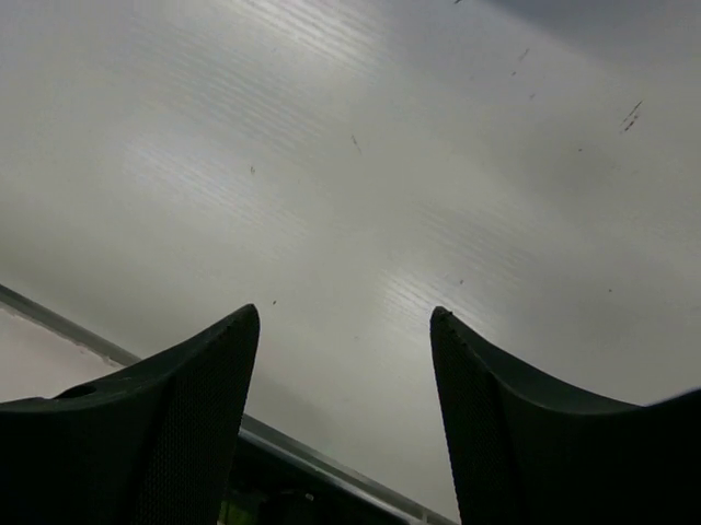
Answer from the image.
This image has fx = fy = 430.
how much to nudge the hand left or right for the metal strip located at (256, 432)
Report lengths in meters. Tell me briefly.
Something like 0.083 m to the left.

Give the along-axis distance from the fingertip plane to the metal strip located at (256, 432). Report lengths in meters. Answer in a sentence.
It's 0.041 m.

